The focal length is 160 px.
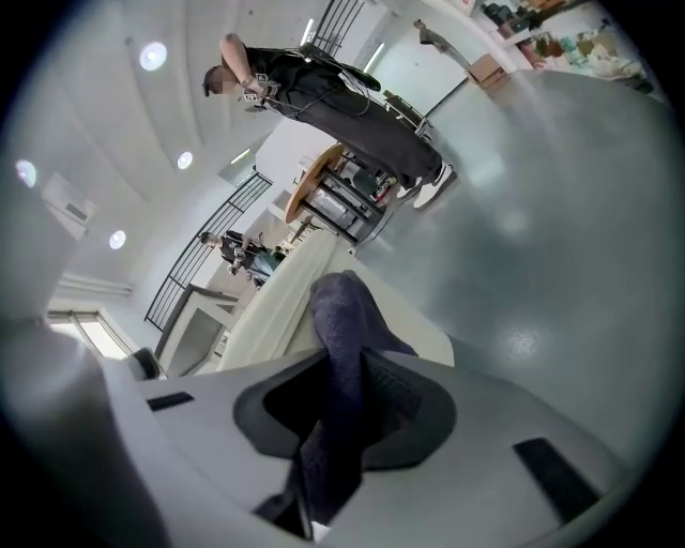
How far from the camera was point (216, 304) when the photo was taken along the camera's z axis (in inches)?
33.84

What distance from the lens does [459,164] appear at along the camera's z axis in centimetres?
74.6

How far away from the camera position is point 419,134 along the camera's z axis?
5.232 ft

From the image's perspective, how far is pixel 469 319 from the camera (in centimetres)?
32.8

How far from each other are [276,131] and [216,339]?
15.826 feet

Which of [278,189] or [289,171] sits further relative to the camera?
[278,189]

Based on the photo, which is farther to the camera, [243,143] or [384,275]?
[243,143]

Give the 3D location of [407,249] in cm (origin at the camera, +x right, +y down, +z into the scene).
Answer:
(32.1, -9.7, 78.0)

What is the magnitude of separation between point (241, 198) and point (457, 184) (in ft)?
20.634

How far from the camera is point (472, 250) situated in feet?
1.397

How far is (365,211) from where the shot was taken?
2.381 m

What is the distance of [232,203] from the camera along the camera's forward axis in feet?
15.469

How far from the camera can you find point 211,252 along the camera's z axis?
4.162 m

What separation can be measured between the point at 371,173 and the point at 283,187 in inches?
178.58

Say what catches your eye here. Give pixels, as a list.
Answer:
- cloth (345, 322)

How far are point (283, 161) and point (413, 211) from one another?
15.809 ft

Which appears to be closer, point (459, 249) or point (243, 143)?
point (459, 249)

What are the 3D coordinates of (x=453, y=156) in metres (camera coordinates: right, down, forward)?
(0.769, -0.789, 0.866)
